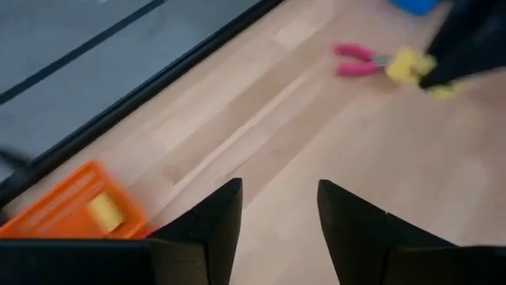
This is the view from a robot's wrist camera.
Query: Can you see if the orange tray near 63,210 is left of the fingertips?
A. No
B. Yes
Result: B.
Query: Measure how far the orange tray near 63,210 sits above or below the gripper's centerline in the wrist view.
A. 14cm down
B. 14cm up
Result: A.
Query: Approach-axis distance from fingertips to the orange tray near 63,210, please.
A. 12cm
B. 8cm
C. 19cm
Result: C.
